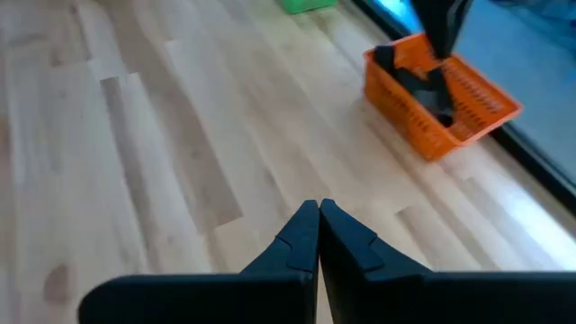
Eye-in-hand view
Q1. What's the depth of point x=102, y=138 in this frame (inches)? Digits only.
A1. 11.8

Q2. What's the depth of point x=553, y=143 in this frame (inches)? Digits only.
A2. 63.3

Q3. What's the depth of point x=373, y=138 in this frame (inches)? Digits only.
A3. 13.6

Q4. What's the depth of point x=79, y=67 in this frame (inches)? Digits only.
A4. 13.8

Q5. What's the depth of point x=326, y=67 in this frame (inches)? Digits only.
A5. 15.8

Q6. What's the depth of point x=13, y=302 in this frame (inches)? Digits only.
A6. 8.5

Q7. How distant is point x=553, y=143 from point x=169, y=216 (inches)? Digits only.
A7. 81.2

